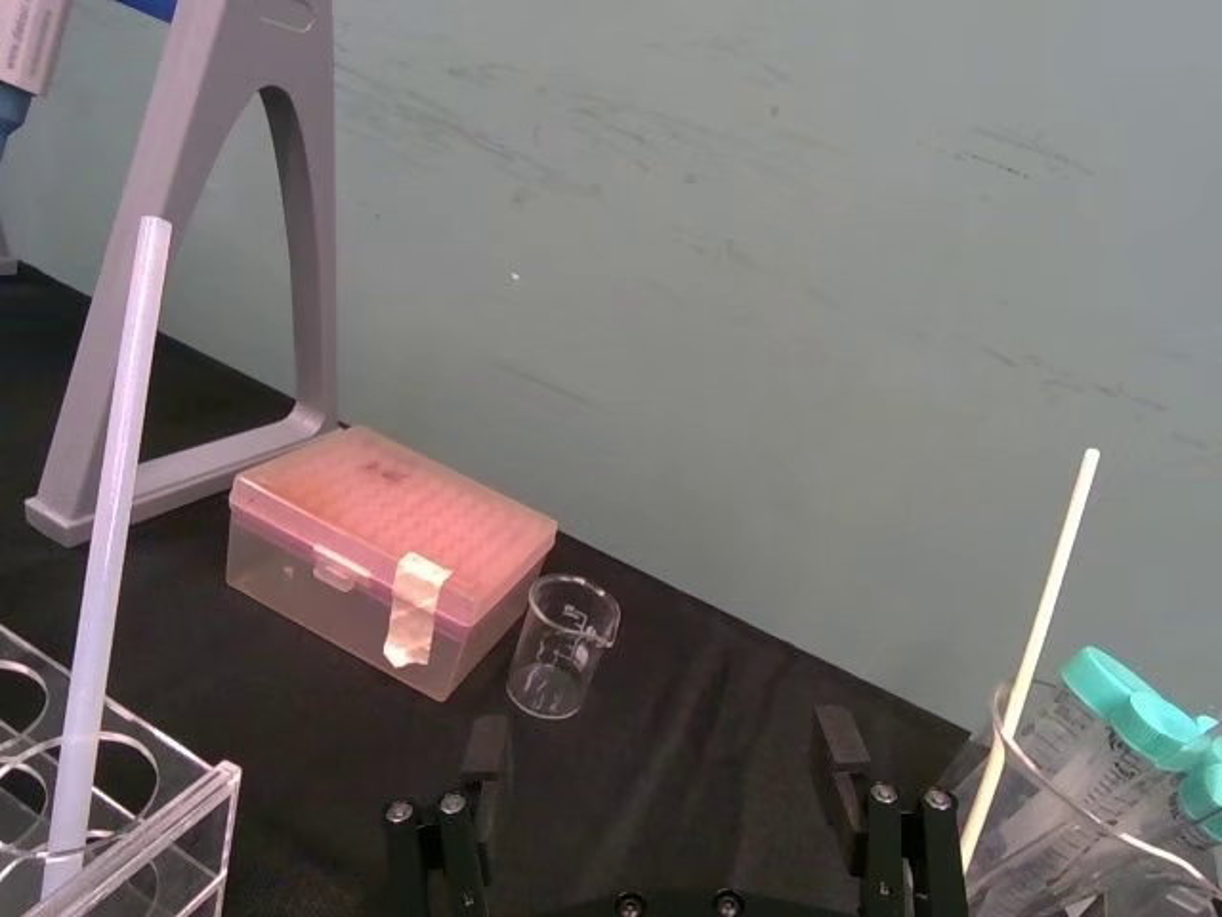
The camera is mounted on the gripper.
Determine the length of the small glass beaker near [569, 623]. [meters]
0.060 m
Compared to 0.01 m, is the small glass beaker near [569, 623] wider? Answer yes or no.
yes
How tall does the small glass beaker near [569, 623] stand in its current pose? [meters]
0.048 m
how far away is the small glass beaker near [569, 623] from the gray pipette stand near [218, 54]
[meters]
0.263 m
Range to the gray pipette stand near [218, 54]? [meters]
0.276 m
